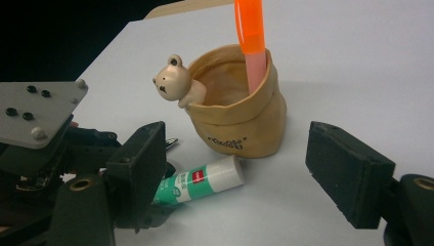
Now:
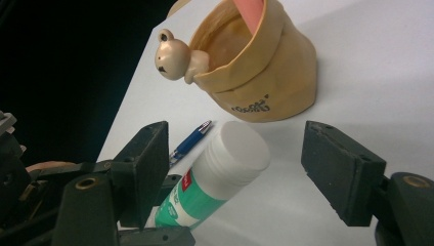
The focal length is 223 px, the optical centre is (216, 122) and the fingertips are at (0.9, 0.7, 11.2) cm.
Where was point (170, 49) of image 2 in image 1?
[176, 74]
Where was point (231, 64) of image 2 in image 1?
[229, 107]
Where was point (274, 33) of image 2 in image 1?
[268, 93]
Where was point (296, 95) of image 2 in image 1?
[266, 143]
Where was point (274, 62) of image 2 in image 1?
[262, 115]
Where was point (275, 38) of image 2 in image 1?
[268, 97]
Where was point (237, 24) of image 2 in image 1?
[232, 66]
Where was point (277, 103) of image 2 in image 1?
[250, 145]
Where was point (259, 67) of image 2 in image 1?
[250, 116]
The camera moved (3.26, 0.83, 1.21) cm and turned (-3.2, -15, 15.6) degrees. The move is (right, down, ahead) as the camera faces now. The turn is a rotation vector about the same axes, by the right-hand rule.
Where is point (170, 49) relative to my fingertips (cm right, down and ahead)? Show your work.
Same point in image 1: (176, 74)
Lens distortion: small
Without the rotation = (176, 74) rotated by (3.2, 15, -15.6) degrees = (221, 67)
Disparity in x = 221 - 170 = 51 px
Pixels from centre = 221 - 216 = 5 px
Depth = (focal length * move right - pixels from centre * move ahead) / disparity = (223 * 3.26 - 5 * 1.21) / 51 = (726.98 - 6.05) / 51 = 720.93 / 51 = 14.1 cm
Right of the camera = (x - centre x) * depth / focal length = (170 - 216) * 14.1 / 223 = -2.9 cm
Down from the camera = (y - centre y) * depth / focal length = (49 - 122) * 14.1 / 223 = -4.6 cm
From the fingertips = (right, down, depth) - fingertips = (-2.9, -4.6, 14.1) - (0.9, 0.7, 11.2) = (-3.8, -5.3, 2.9) cm
Is that point where the fingertips would close? no
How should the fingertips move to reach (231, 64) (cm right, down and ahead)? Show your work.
Same point in image 1: (229, 107)
Lens distortion: small
Without the rotation = (229, 107) rotated by (3.2, 15, -15.6) degrees = (283, 82)
Disparity in x = 283 - 231 = 52 px
Pixels from centre = 283 - 216 = 67 px
Depth = (focal length * move right - pixels from centre * move ahead) / disparity = (223 * 3.26 - 67 * 1.21) / 52 = (726.98 - 81.07) / 52 = 645.91 / 52 = 12.4 cm
Right of the camera = (x - centre x) * depth / focal length = (231 - 216) * 12.4 / 223 = 0.8 cm
Down from the camera = (y - centre y) * depth / focal length = (64 - 122) * 12.4 / 223 = -3.2 cm
From the fingertips = (right, down, depth) - fingertips = (0.8, -3.2, 12.4) - (0.9, 0.7, 11.2) = (-0.1, -3.9, 1.2) cm
Is that point where the fingertips would close? no
